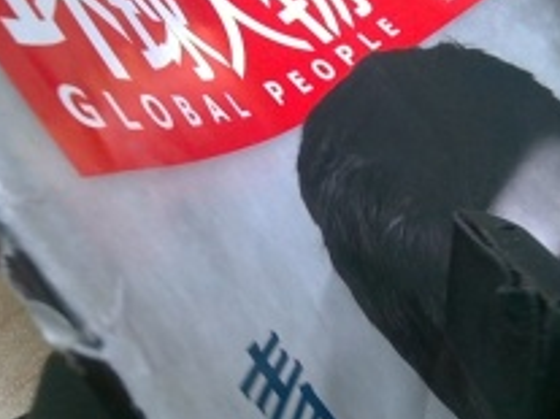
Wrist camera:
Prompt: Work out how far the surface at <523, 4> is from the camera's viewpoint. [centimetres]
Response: Approx. 17.6 cm

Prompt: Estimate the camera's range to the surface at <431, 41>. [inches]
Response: Approx. 6.1 in

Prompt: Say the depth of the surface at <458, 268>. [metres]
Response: Approx. 0.091 m

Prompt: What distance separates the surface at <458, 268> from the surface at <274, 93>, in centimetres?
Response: Approx. 4.7 cm

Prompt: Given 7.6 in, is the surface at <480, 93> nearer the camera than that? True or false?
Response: True

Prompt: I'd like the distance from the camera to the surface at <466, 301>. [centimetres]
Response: Approx. 8.8 cm

